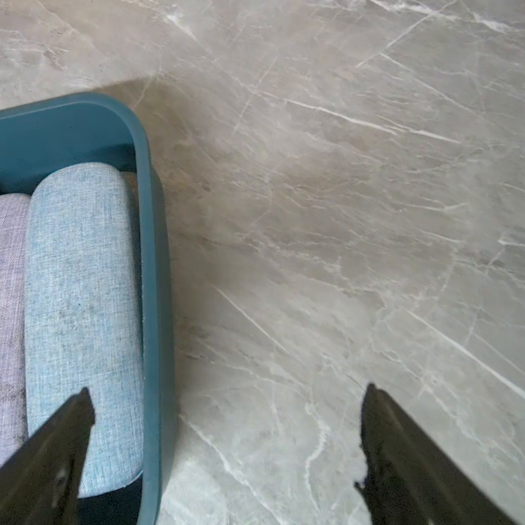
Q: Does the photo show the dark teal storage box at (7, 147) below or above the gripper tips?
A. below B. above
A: B
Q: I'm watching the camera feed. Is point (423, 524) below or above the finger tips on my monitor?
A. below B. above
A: A
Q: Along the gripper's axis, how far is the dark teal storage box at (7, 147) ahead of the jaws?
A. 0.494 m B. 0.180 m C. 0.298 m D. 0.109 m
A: B
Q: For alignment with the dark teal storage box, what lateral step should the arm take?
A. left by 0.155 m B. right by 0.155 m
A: A
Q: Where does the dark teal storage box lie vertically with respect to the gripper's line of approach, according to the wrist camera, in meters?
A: Up by 0.019 m.
